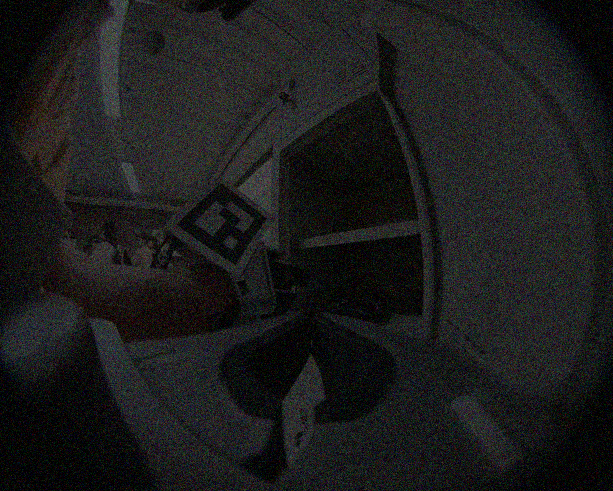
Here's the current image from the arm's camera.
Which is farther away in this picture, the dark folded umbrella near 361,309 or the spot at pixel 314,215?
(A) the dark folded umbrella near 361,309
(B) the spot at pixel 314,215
(B)
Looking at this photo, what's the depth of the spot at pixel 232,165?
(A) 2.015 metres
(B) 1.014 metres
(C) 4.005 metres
(A)
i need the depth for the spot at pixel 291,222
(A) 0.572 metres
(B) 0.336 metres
(B)
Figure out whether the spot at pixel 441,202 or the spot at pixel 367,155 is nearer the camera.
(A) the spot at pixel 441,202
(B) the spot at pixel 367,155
(A)
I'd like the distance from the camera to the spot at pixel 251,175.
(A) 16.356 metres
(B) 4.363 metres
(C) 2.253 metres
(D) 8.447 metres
(C)
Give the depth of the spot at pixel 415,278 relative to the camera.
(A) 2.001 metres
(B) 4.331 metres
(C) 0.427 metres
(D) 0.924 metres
(C)
